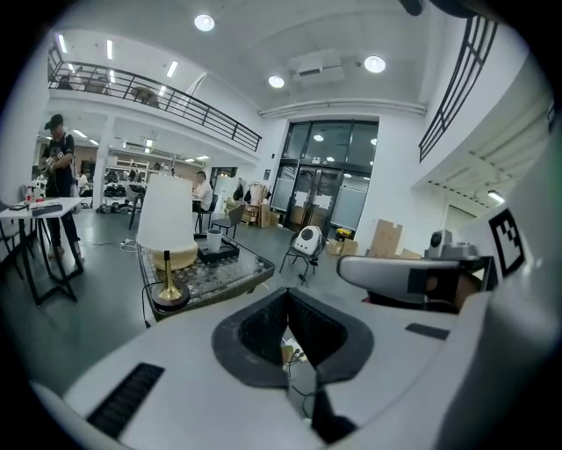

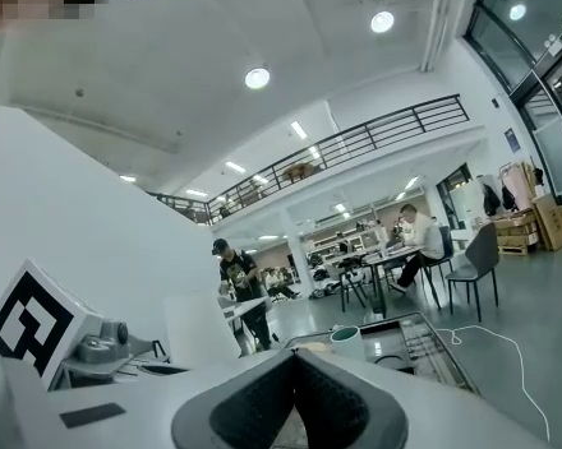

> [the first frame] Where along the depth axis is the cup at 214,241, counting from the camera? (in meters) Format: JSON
{"result_m": 0.63}
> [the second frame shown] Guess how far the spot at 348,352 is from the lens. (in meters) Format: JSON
{"result_m": 0.40}
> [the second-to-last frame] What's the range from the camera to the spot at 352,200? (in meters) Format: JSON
{"result_m": 4.00}
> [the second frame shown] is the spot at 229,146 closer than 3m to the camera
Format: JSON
{"result": false}
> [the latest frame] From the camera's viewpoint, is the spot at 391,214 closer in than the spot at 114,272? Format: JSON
{"result": false}
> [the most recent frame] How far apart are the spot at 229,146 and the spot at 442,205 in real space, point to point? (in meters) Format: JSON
{"result_m": 8.49}
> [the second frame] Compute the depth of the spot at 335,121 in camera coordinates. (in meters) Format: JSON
{"result_m": 5.02}
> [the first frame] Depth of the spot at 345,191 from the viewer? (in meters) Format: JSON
{"result_m": 4.11}
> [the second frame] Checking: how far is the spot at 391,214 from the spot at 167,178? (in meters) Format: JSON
{"result_m": 8.83}
